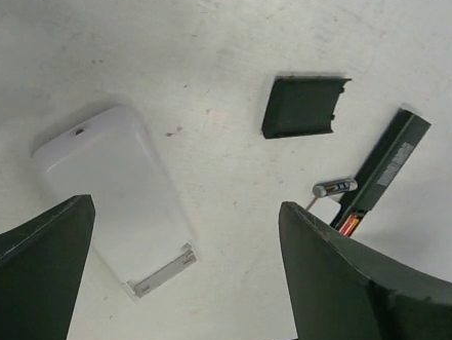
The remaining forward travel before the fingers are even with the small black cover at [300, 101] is 111mm.
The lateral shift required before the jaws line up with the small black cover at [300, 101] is 69mm right.
